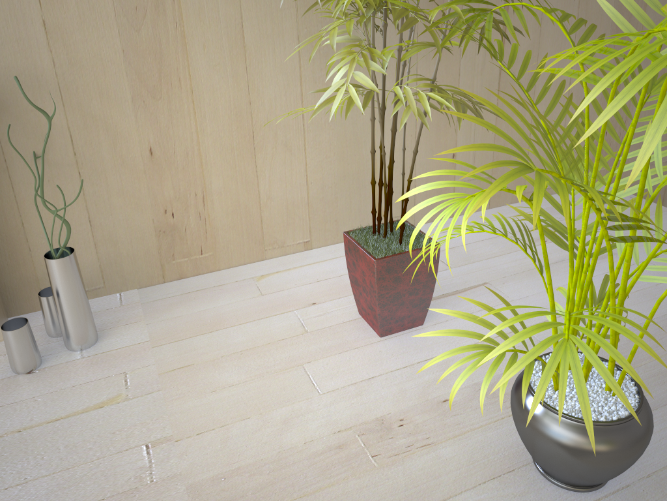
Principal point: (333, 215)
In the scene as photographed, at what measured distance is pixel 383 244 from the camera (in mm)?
1568

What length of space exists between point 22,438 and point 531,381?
3.72ft

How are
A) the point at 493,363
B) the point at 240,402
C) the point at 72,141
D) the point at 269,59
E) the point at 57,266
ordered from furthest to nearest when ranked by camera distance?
1. the point at 269,59
2. the point at 72,141
3. the point at 57,266
4. the point at 240,402
5. the point at 493,363

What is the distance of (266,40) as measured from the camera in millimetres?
1819

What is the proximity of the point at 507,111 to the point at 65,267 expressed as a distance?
170 centimetres

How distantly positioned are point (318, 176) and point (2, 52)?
1.02 metres

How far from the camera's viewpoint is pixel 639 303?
1.73 metres

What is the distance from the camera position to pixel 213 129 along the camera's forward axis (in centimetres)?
185

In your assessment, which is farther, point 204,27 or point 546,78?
point 546,78

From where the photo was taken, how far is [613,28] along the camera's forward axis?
2373mm

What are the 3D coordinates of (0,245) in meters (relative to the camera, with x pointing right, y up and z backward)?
(-0.99, -0.09, -1.72)

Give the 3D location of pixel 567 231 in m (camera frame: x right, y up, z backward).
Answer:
(0.45, -0.03, -1.12)

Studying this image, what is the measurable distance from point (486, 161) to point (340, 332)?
1.07 meters

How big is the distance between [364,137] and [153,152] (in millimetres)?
736

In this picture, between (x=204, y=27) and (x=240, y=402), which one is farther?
(x=204, y=27)

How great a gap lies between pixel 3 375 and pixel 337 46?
139 centimetres

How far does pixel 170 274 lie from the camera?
6.46 ft

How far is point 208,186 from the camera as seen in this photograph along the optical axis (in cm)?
191

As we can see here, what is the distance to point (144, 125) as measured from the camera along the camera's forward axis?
5.78ft

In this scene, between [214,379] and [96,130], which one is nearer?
[214,379]

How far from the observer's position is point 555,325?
886 millimetres

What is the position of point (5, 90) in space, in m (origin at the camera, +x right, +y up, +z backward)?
(-0.90, 0.34, -1.58)

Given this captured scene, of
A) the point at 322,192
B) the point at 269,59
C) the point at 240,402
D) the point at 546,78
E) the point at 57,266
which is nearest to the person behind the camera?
the point at 240,402
